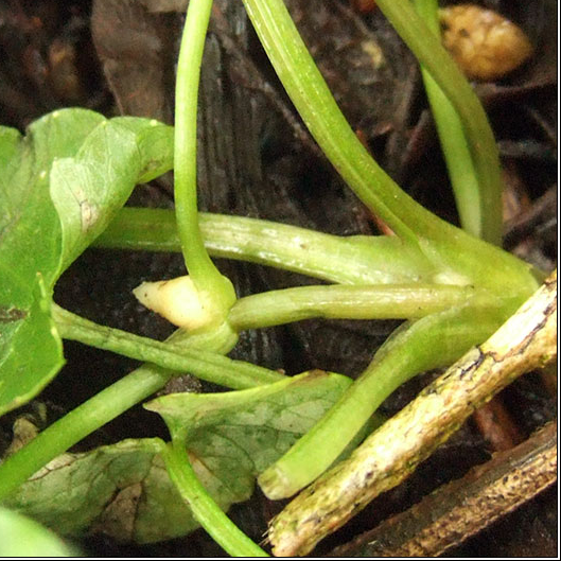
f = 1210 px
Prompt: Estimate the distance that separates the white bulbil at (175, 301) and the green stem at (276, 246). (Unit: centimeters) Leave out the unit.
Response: 0.8

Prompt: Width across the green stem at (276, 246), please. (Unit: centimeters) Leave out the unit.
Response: 0.3

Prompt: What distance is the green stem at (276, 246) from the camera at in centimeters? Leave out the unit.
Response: 8.0

